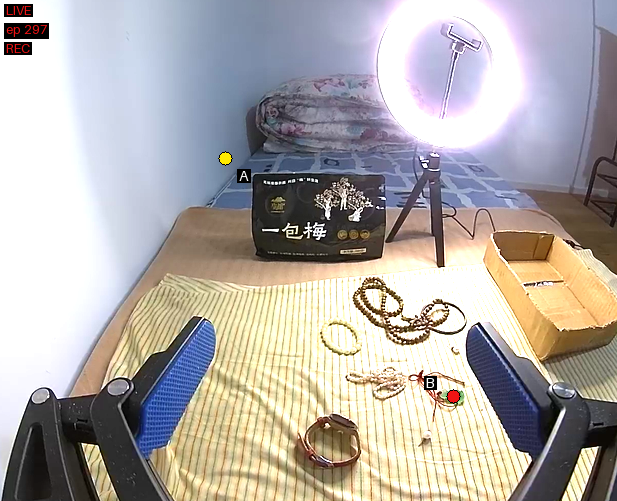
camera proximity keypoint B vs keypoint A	keypoint B
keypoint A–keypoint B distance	938 mm
